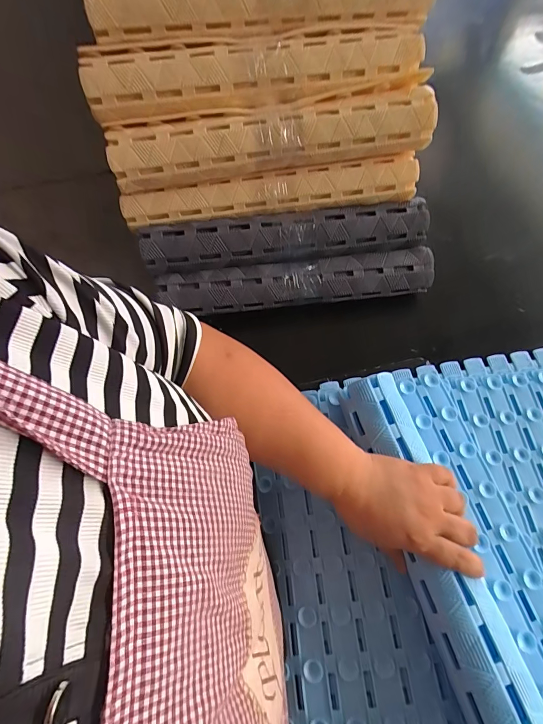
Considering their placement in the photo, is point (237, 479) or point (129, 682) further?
point (237, 479)

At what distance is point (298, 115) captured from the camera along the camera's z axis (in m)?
0.444

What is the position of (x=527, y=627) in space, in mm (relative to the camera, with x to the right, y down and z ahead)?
(258, 268, 372)

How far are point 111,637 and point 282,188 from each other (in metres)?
0.505

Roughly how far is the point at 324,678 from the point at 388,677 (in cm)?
6.3

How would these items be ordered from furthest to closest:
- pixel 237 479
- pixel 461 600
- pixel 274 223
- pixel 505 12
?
pixel 505 12 > pixel 274 223 > pixel 461 600 > pixel 237 479

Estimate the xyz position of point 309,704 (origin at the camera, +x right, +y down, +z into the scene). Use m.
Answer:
(0.038, 0.340, 0.368)

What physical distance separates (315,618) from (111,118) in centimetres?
60.4

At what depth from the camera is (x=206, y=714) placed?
17.7 cm

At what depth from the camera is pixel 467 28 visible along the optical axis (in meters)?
1.057

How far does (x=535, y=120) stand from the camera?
758 mm

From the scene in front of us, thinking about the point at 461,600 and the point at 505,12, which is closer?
the point at 461,600

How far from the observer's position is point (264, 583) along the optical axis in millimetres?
289

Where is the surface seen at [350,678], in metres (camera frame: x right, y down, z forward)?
(0.079, 0.317, 0.371)

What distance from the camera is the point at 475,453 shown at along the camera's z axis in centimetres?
44.4

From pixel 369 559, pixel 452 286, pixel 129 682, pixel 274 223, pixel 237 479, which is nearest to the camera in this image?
pixel 129 682

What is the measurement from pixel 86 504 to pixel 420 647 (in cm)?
38.0

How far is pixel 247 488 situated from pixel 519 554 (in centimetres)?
33.8

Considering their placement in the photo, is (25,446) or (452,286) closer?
(25,446)

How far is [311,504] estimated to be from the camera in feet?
1.429

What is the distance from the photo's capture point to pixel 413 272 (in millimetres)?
535

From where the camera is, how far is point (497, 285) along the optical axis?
605mm

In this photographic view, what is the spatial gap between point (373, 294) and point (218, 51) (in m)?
0.352
